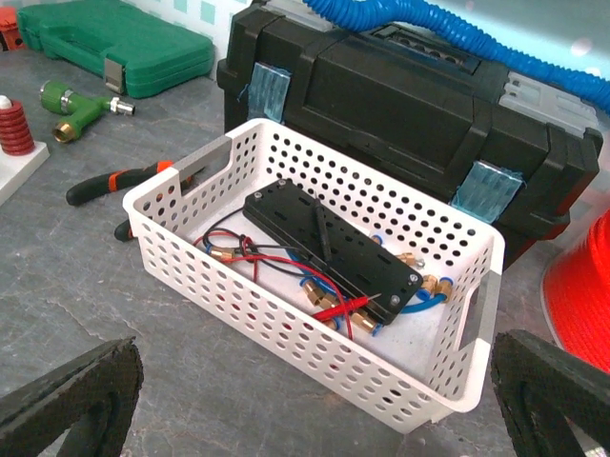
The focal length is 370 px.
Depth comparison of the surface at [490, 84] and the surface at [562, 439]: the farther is the surface at [490, 84].
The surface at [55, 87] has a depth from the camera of 0.466 meters.
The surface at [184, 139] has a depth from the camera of 0.502 meters.
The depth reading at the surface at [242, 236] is 0.369 meters.
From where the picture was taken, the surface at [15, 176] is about 0.376 meters away.
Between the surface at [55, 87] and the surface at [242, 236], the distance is 0.331 meters.
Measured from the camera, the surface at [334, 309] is 0.328 meters away.
